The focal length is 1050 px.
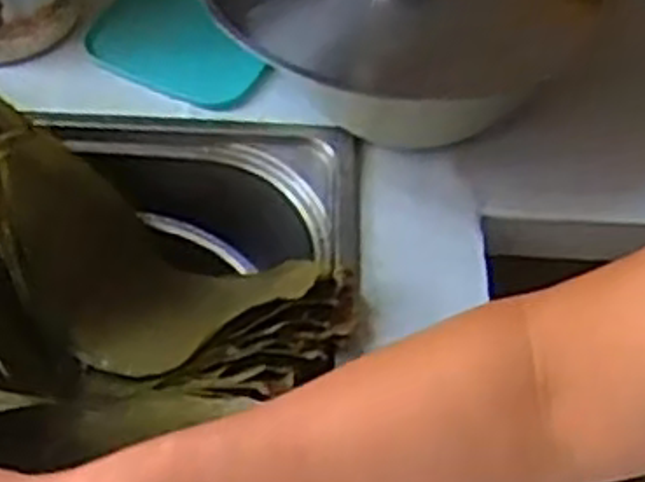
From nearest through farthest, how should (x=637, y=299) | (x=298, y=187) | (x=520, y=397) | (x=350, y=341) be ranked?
1. (x=637, y=299)
2. (x=520, y=397)
3. (x=350, y=341)
4. (x=298, y=187)

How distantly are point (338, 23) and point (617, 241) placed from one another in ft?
0.891

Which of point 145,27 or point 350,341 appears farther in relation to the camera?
point 145,27

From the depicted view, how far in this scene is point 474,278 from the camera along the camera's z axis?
0.756 m

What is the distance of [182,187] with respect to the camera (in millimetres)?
828

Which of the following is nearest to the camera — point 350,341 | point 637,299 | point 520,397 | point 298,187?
point 637,299

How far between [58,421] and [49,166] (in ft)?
0.608

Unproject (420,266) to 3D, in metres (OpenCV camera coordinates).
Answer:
(0.069, 0.018, 0.753)

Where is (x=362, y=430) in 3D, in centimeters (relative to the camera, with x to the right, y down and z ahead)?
(1.6, 7.8, 42.9)

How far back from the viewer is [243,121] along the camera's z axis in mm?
814

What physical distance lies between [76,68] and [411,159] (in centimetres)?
28.0

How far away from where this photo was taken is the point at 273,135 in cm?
81.0

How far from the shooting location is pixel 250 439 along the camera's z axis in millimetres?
428

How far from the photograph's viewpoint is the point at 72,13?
85.7 centimetres

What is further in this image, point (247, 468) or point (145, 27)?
point (145, 27)

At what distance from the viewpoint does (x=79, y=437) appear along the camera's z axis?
0.738 meters

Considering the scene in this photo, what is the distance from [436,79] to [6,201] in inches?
11.77

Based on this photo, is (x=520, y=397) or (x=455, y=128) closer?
(x=520, y=397)

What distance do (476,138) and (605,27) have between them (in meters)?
0.118

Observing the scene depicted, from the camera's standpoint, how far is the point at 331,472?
0.433 m

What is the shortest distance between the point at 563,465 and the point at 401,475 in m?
0.066

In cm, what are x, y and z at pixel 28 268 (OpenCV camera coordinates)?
(-20.7, 1.9, 72.4)

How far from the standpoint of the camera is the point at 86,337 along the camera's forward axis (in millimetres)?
767
